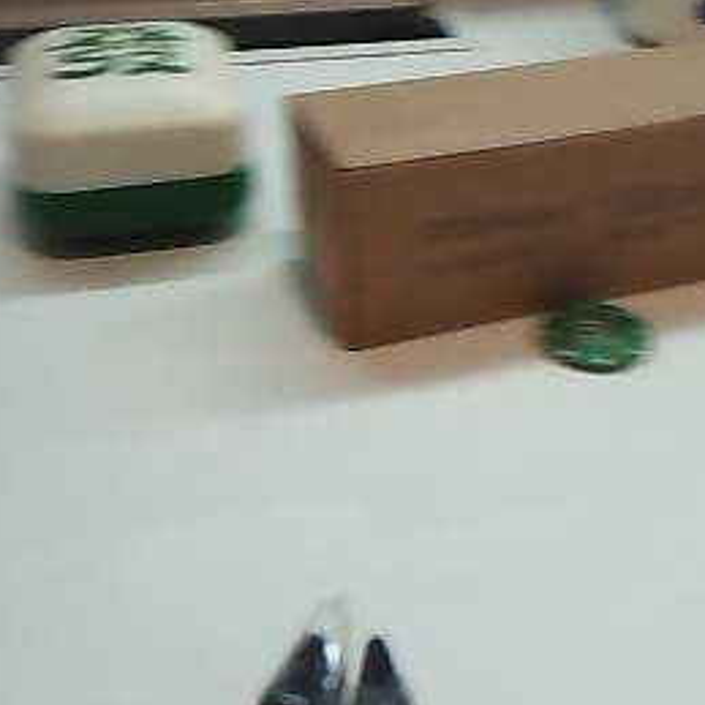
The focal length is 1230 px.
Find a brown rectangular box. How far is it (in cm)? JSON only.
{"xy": [474, 197], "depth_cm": 40.0}
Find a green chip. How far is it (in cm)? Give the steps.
Pixel: (594, 338)
Endpoints: (543, 337), (649, 337)
Size in the image = 649 − 543 = 106 px
Real size ≈ 3.6 cm
Depth = focal length × real size ÷ size in the image = 1230 × 3.6 ÷ 106 = 41.8 cm
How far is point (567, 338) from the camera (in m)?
0.415
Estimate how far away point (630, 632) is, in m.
0.307
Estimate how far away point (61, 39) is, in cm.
48.0
